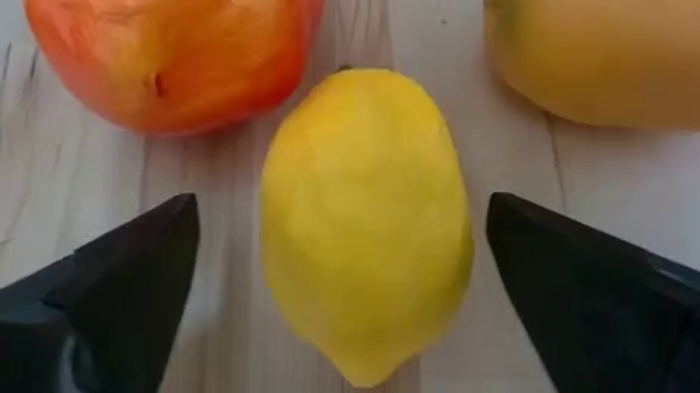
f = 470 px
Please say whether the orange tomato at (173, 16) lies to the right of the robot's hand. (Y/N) N
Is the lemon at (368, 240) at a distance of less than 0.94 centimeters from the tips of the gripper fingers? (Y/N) N
